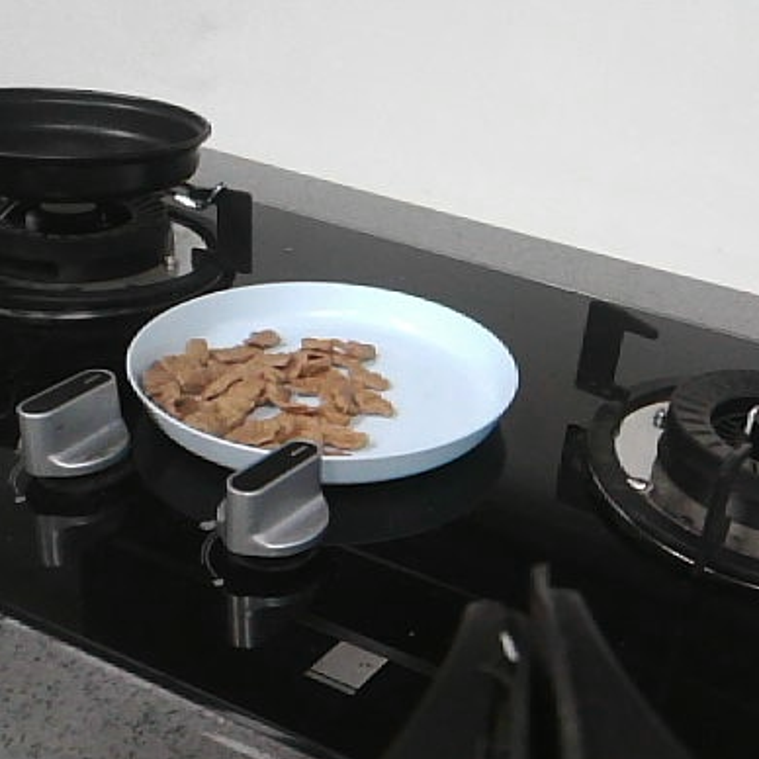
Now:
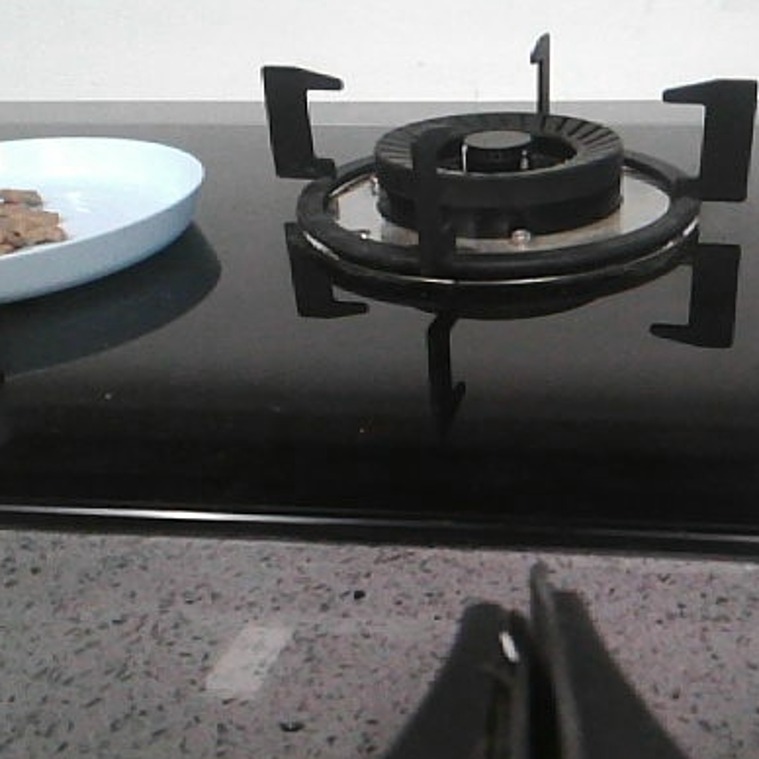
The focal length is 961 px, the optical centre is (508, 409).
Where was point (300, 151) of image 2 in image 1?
[601, 374]
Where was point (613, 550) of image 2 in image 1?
out of view
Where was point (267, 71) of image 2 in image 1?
[595, 307]
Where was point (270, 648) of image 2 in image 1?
out of view
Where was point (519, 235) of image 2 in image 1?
out of view
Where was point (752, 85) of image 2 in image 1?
out of view
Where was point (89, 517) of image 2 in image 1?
out of view
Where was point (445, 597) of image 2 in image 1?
out of view
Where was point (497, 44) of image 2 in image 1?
out of view
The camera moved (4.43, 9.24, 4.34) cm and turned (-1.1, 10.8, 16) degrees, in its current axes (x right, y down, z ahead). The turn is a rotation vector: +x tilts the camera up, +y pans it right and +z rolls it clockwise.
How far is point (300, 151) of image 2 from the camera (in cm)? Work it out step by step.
In image 1: (601, 374)
Lens distortion: small
Without the rotation = (601, 374) rotated by (1.1, -10.8, -16) degrees = (406, 357)
Parallax in y = 357 - 151 = 206 px
Pixels from centre = 357 - 409 = -52 px
Depth = (focal length * move down - pixels from centre * move ahead) / parallax = (961 * 9.24 - (-52) * 4.34) / 206 = (8879.64 - (-225.68)) / 206 = 9105.32 / 206 = 44.2 cm
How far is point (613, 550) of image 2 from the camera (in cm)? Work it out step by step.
In image 1: out of view, so can't triangulate
Depth: about 23.2 cm
